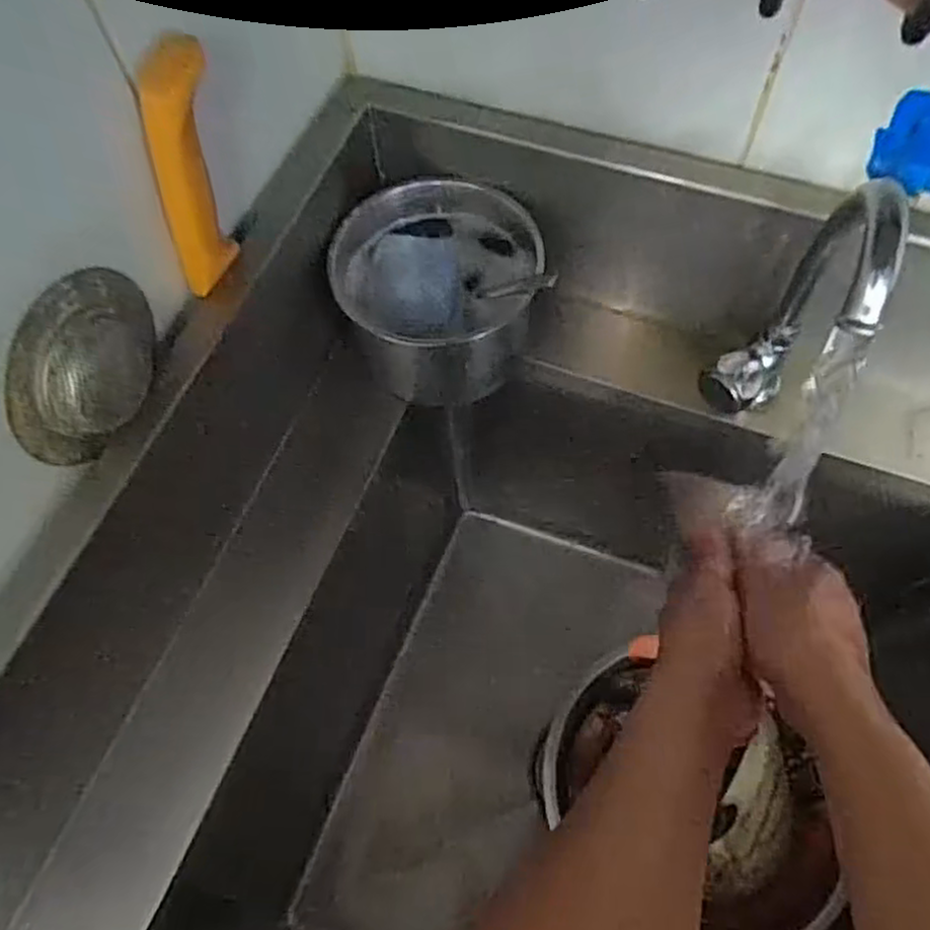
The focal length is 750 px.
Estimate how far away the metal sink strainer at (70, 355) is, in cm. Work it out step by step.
Edges: (81, 268), (79, 464)
Real span ≈ 10.6 cm
Apparent span = √((81 - 79)² + (464 - 268)²) = 196 px
Depth = focal length · real span / apparent span = 750 · 10.6 / 196 = 40.6 cm
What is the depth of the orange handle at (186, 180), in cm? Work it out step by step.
Edges: (161, 34), (208, 296)
Real span ≈ 15.1 cm
Apparent span = √((208 - 161)² + (296 - 34)²) = 266 px
Depth = focal length · real span / apparent span = 750 · 15.1 / 266 = 42.6 cm
